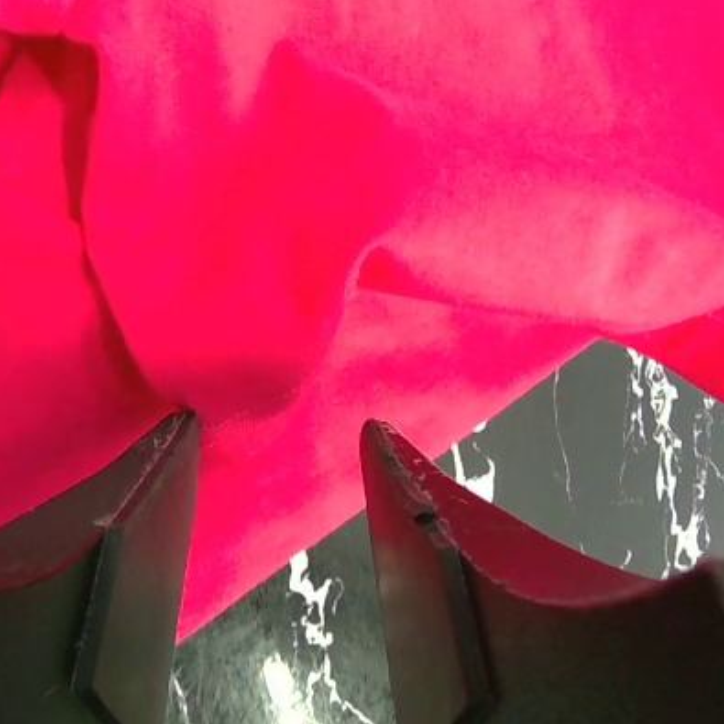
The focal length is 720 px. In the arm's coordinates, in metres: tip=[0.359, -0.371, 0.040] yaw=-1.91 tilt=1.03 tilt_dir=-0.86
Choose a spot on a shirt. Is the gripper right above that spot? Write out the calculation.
Shirt: pixel (433, 125)
Going straight down, the gripper lands at: (248, 437)
Error right in the picture ≈ 0.025 m
Error up in the picture ≈ 0.067 m
Picture right, in the arm's axes = (cos(yaw), sin(yaw)) = (cos(-1.91), sin(-1.91)) = (-0.333, -0.943)
Picture up, in the arm's axes = (-sin(yaw), cos(yaw)) = (0.943, -0.333)
Move = error right · picture right + error up · picture up = 0.025 · (-0.333, -0.943) + 0.067 · (0.943, -0.333) = (0.055, -0.046) m
New position = tip + move = (0.359, -0.371) + (0.055, -0.046) = (0.414, -0.417) m
Distance to move = √(0.055² + (-0.046)²) = 0.072 m
Lined up (within 0.02 m)? 0.072 ≥ 0.02, so no
